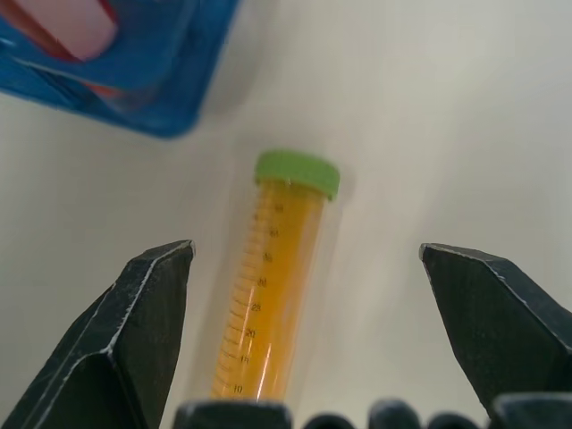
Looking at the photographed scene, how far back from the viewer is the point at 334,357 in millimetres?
158

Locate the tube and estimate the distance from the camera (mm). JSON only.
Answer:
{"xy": [273, 296], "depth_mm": 145}

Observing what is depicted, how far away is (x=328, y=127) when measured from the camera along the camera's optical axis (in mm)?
174

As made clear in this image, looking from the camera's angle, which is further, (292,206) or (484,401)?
(292,206)

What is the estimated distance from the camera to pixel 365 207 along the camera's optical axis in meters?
0.17

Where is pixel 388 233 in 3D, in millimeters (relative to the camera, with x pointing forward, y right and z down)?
(168, 51, 9)

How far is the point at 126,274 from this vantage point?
71 mm

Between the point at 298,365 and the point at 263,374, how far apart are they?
0.02 metres

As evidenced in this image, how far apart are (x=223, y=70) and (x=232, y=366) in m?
0.14

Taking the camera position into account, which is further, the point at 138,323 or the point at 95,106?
the point at 95,106

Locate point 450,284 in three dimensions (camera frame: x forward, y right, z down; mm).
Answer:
(88, 42, 18)

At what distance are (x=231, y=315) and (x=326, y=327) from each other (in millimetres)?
44

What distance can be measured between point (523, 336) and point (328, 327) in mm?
104

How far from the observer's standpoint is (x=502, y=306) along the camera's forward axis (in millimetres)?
69

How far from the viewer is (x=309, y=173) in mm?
147

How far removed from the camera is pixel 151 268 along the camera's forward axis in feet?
0.24

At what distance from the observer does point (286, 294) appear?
0.15m
